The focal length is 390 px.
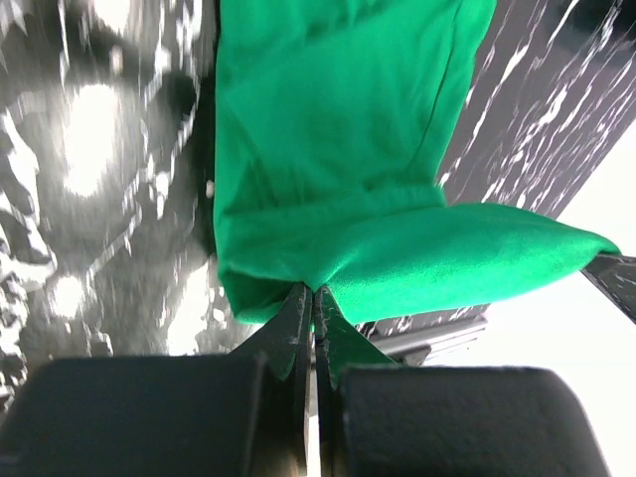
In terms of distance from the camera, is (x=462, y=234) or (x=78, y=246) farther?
(x=78, y=246)

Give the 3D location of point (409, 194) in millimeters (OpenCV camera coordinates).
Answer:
(77, -41, 330)

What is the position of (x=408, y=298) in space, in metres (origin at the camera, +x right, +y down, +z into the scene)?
(0.042, 0.027, 0.184)

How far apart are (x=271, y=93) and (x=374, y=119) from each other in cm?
8.7

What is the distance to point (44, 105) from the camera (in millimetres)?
176

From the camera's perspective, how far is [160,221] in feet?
0.805

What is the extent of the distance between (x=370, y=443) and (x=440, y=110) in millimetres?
319

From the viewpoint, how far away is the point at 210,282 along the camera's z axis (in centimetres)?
30.2

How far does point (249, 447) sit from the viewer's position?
0.115 ft

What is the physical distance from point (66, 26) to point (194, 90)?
0.201 feet

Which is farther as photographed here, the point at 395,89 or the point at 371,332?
the point at 371,332

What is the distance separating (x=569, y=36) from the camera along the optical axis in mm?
365

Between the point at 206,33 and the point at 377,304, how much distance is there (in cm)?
15.9

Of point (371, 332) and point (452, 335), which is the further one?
point (452, 335)

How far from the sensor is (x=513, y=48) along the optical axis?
0.331 m

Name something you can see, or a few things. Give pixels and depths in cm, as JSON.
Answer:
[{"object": "cloth", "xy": [329, 149], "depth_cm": 27.6}]

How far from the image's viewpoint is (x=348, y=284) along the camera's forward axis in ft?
0.517

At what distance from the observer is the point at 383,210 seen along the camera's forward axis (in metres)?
0.311
